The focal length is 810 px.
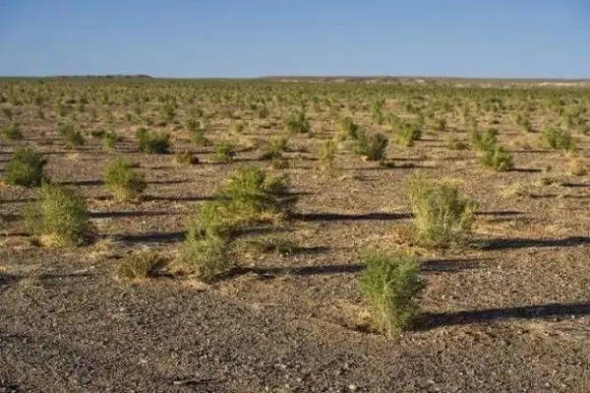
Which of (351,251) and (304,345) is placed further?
(351,251)

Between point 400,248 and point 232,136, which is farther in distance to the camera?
point 232,136

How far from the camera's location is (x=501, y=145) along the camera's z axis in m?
32.5

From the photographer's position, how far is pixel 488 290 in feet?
37.3

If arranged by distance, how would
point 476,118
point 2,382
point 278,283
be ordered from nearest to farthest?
point 2,382 < point 278,283 < point 476,118

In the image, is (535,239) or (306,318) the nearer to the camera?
(306,318)

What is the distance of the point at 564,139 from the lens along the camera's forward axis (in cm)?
3023

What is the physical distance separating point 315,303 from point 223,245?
2.04 metres

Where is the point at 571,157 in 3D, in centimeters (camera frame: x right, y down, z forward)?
(969, -138, 2841)

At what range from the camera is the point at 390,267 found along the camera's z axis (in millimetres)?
9695

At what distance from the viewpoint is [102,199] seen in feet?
62.6

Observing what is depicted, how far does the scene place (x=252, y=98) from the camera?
75188 mm

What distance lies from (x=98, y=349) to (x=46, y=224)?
5.78 m

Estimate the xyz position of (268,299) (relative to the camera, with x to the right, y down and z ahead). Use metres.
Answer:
(-0.35, 1.39, 10.92)

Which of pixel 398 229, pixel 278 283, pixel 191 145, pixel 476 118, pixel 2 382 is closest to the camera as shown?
pixel 2 382

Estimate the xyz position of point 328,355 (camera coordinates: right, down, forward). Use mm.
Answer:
(365, 1703, 8734)

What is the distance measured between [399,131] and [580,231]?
1843cm

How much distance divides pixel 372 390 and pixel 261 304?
3.20m

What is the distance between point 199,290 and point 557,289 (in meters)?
5.04

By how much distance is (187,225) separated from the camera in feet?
44.8

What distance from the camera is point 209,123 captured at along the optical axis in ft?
147

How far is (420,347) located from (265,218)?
7711 millimetres

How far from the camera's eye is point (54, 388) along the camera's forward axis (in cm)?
764
